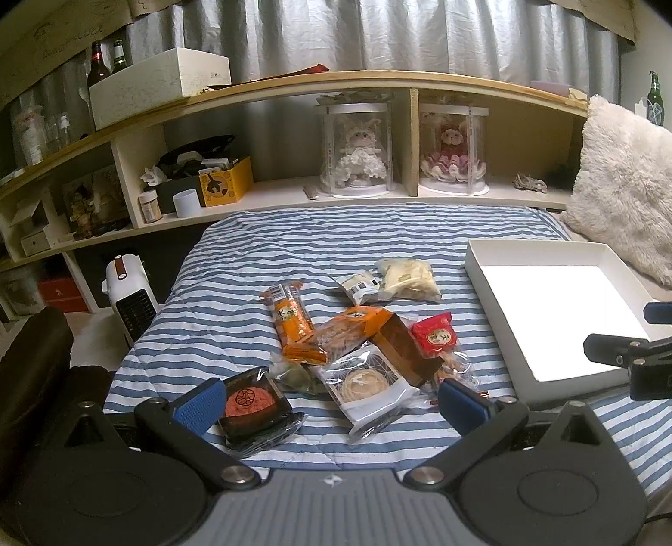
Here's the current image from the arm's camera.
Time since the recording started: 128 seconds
<question>The yellow box at [225, 181] and point [351, 493]: which of them is farther from the lens?</question>
<answer>The yellow box at [225, 181].</answer>
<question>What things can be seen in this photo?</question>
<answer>There are packaged food items, a striped cloth, a white tray, a fluffy pillow, a curved shelf with bottles and boxes, two plush toys in clear cases, a silvery curtain and robot gripper parts.</answer>
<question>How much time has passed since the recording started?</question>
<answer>128 seconds have passed since the recording started.</answer>
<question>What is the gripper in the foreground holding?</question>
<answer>The gripper is not holding anything; its jaws are open and empty.</answer>
<question>closest to cam between point [520, 501] and point [288, 244]?</question>
<answer>Point [520, 501].</answer>
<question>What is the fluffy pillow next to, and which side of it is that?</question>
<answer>The fluffy pillow is next to the curved shelf, at the shelf's right end.</answer>
